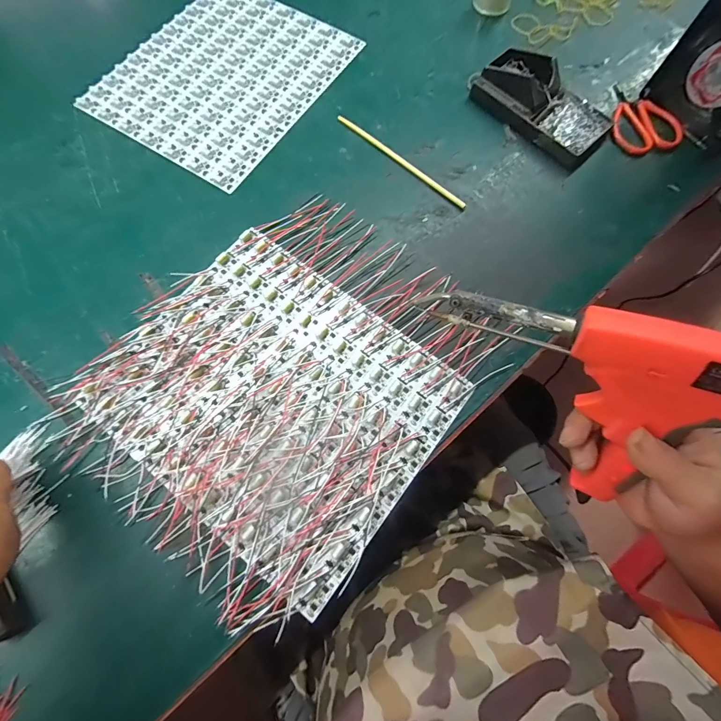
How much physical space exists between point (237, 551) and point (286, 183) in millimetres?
384

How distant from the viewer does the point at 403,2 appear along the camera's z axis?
1.683 feet

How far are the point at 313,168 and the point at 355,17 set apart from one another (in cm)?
27.3

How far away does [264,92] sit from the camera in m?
0.451

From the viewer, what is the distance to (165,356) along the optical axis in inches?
13.43

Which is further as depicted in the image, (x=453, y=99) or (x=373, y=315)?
(x=453, y=99)

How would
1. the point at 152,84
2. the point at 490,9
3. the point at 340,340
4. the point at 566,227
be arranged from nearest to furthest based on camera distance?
the point at 340,340, the point at 566,227, the point at 152,84, the point at 490,9

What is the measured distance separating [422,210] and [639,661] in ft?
1.338

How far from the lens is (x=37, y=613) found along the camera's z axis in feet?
0.948

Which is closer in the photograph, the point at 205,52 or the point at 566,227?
the point at 566,227

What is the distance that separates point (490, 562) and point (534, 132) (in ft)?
1.565

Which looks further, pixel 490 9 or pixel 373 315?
pixel 490 9

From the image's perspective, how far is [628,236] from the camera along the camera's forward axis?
15.58 inches

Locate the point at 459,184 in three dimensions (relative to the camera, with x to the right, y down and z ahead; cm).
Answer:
(11.5, -20.5, 41.3)

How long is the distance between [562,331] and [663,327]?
0.159 feet

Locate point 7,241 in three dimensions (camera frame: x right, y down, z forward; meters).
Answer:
(-0.383, -0.129, 0.386)

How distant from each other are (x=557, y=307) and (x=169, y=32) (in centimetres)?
61.6

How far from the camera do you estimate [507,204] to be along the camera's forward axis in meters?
0.408

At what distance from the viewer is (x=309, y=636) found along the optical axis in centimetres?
40.4

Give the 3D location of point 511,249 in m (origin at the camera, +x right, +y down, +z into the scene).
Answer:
(0.164, -0.121, 0.388)

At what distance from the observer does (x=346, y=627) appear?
0.345 m

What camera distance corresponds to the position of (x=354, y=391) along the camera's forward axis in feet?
1.106

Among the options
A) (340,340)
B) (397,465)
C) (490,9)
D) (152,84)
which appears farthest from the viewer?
(490,9)
